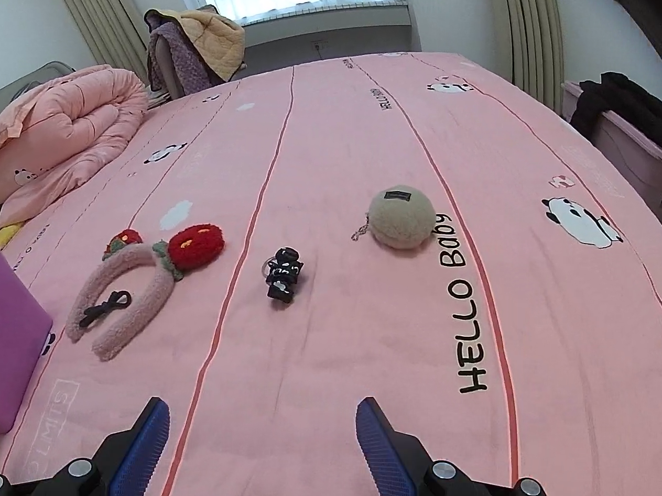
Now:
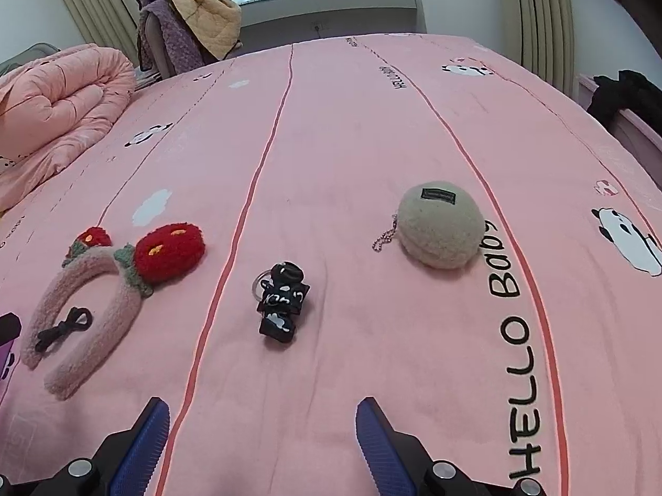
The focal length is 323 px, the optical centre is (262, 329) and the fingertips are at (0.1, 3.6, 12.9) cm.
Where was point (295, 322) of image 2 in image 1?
[293, 289]
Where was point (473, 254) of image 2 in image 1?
[425, 237]
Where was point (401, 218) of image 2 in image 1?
[370, 214]
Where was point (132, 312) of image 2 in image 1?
[167, 290]
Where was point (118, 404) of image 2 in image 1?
[157, 360]
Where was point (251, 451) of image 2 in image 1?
[262, 376]
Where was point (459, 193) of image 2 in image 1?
[415, 193]
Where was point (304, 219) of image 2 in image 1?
[300, 220]
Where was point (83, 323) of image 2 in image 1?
[123, 302]
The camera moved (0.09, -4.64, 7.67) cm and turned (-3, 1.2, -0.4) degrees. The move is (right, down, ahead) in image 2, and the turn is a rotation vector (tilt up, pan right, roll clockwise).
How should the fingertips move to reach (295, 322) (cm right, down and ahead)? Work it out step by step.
Same point in image 1: (293, 289)
Lens distortion: small
With the camera's turn undone = (293, 289) rotated by (3, -1.2, 0.4) degrees = (287, 272)
Disparity in y = 272 - 322 = -50 px
Pixels from centre = 272 - 329 = -57 px
Depth = (focal length * move down - pixels from centre * move ahead) / disparity = (323 * (-4.64) - (-57) * 7.67) / (-50) = (-1498.72 - (-437.19)) / (-50) = -1061.53 / (-50) = 21.2 cm
Right of the camera = (x - centre x) * depth / focal length = (295 - 262) * 21.2 / 323 = 2.2 cm
Down from the camera = (y - centre y) * depth / focal length = (322 - 329) * 21.2 / 323 = -0.5 cm
Offset = (right, down, depth) - fingertips = (2.2, -0.5, 21.2) - (0.1, 3.6, 12.9) = (2.1, -4.1, 8.3) cm
If I closed now, would that point be between the fingertips? no
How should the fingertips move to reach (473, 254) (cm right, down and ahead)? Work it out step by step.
Same point in image 1: (425, 237)
Lens distortion: too large to triangulate
Estimated depth ~ 18.4 cm
Right of the camera ~ 14.5 cm
Down from the camera ~ -5.2 cm
Offset = (right, down, depth) - fingertips = (14.5, -5.2, 18.4) - (0.1, 3.6, 12.9) = (14.4, -8.8, 5.5) cm
If I closed now, would that point be between the fingertips? no
